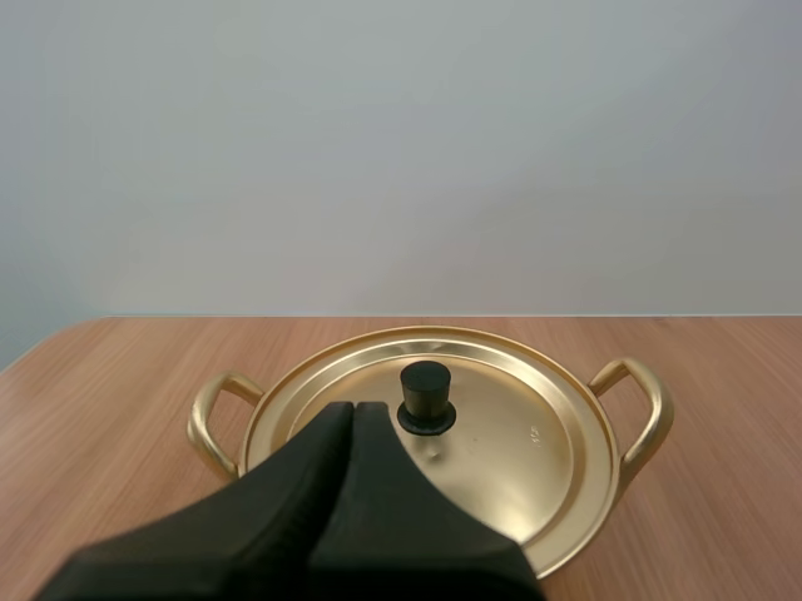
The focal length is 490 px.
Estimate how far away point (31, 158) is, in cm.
38.7
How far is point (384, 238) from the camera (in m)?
0.413
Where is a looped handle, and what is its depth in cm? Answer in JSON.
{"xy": [232, 382], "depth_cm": 24.2}
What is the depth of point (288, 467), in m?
0.084
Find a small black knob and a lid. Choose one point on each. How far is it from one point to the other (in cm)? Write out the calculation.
Small black knob: at (427, 413), depth ≈ 21.6 cm
Lid: at (524, 460), depth ≈ 21.0 cm
Gap in the image plane ≈ 4.5 cm
Depth gap = 21.6 − 21.0 = 0.6 cm
Straight-line distance = √(gap in the image plane² + depth gap²) = √(4.5² + 0.6²) = 4.5 cm
